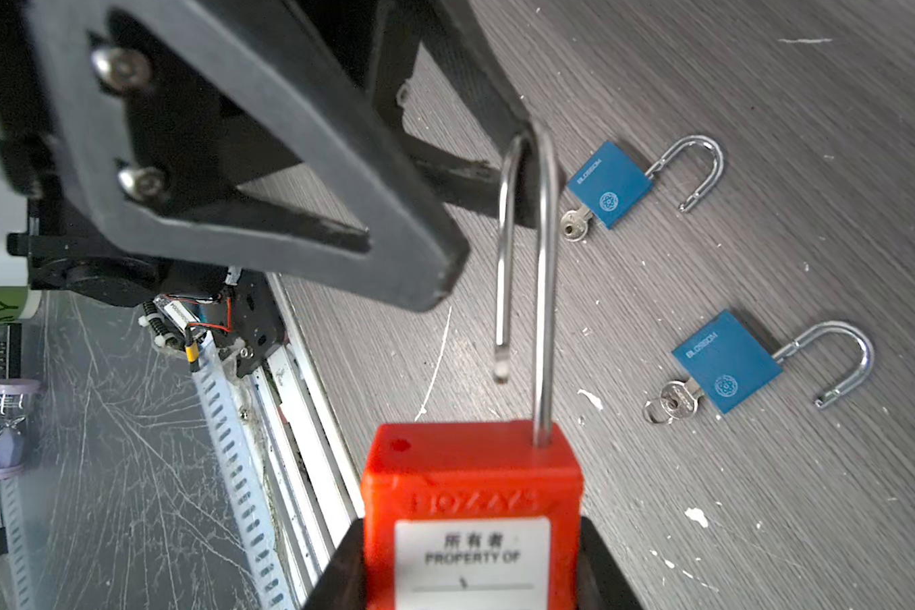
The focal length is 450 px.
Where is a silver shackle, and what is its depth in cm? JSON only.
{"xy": [690, 140], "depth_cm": 25.6}
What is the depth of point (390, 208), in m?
0.072
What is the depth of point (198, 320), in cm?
41.6
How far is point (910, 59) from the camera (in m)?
0.220
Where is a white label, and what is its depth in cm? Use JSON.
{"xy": [469, 565], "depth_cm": 7.8}
